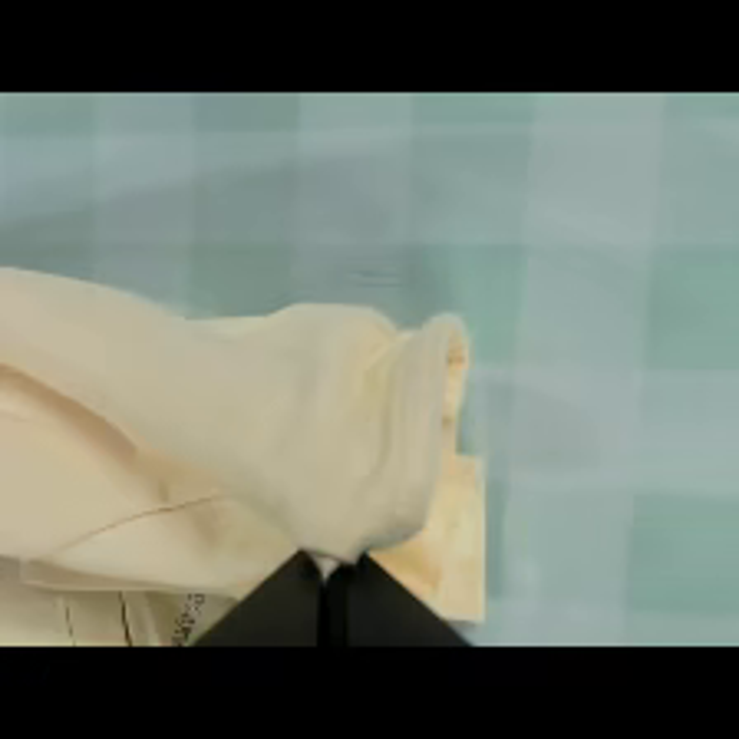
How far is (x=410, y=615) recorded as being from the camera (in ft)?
0.472

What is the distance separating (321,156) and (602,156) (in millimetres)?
94

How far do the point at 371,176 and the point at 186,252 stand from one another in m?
0.073

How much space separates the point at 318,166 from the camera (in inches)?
10.58

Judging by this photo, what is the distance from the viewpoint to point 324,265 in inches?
10.59

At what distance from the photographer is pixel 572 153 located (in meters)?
0.249

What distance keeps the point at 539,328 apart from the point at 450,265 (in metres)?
0.037

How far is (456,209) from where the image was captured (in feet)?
0.846

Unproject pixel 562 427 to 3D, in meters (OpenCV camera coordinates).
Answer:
(0.080, 0.005, 0.250)

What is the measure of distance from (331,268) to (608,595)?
0.474ft

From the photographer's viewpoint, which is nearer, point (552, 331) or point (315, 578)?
point (315, 578)

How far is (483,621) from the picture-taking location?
10.09 inches

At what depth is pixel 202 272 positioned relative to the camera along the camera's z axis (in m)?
0.280

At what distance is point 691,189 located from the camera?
241mm

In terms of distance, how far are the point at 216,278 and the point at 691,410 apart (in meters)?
0.168

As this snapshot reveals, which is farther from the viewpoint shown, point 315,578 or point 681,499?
point 681,499

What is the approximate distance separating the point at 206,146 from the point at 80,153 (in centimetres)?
5.1

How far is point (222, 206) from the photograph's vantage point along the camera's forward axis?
0.911ft

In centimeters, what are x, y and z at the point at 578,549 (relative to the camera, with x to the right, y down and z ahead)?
(8.5, 4.5, 24.9)

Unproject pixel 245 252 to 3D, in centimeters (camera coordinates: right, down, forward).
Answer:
(-2.7, -5.8, 27.6)

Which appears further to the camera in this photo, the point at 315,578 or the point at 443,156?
the point at 443,156
